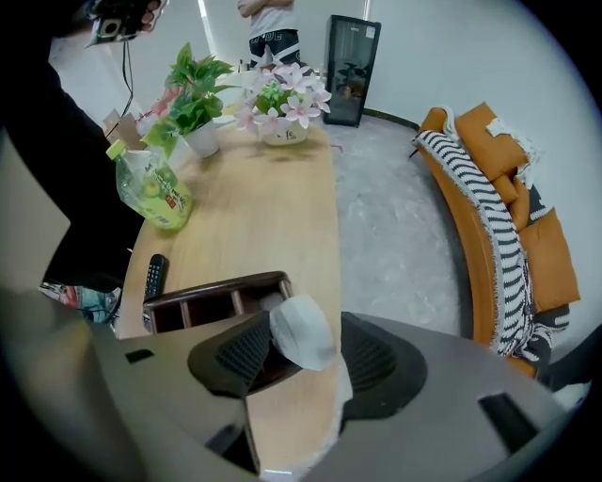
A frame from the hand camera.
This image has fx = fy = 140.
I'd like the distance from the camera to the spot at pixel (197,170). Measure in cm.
32.9
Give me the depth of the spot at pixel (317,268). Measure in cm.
22.8
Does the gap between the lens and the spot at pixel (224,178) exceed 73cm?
no
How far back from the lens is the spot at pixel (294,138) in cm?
34.1
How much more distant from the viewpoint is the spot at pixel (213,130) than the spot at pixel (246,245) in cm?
5.8
